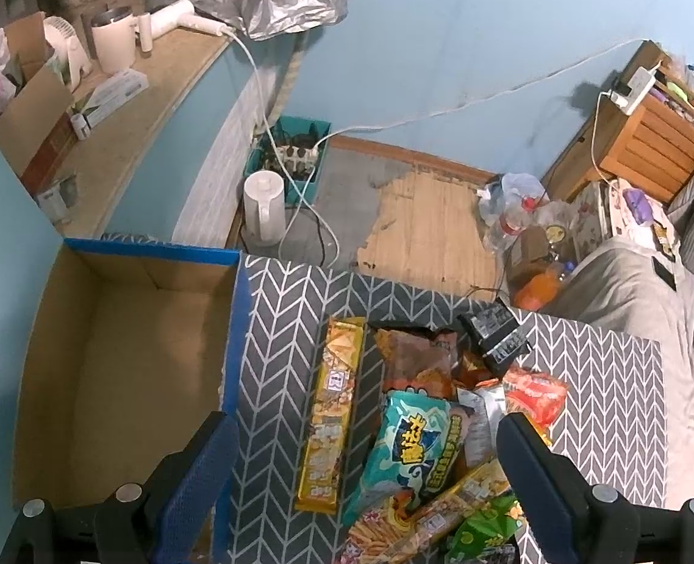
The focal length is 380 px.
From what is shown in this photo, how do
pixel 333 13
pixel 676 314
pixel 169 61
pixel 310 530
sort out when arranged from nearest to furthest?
1. pixel 310 530
2. pixel 169 61
3. pixel 333 13
4. pixel 676 314

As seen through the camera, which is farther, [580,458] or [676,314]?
[676,314]

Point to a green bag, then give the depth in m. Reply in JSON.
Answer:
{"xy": [483, 530], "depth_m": 0.292}

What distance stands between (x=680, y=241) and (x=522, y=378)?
1.265 m

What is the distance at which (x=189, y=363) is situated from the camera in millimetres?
396

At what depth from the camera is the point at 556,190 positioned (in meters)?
1.333

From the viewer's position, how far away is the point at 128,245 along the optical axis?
0.340m

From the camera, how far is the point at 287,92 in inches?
44.82

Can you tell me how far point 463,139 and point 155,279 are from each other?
1315 millimetres

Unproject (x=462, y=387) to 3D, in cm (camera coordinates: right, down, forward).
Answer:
(12.4, 11.2, 37.6)

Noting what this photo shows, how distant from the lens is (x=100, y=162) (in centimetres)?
46.8

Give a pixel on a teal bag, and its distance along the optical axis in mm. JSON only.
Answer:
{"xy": [410, 452], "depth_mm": 324}

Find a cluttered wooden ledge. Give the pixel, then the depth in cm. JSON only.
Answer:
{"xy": [136, 105], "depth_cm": 53.4}

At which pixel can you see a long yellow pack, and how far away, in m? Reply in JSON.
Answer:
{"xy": [331, 416], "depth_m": 0.369}

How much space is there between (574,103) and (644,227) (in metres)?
0.516

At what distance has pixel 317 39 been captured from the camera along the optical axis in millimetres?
1072

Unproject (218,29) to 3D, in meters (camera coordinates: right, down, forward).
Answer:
(-0.282, -0.553, 0.643)

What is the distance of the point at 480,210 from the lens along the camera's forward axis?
1.467m

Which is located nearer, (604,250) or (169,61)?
(169,61)

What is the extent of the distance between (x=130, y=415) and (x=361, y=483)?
270mm

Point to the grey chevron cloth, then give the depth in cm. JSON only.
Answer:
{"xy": [604, 390], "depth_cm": 45.1}

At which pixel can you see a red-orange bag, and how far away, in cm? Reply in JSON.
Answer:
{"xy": [535, 390], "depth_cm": 40.7}

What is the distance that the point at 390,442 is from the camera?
0.319 m
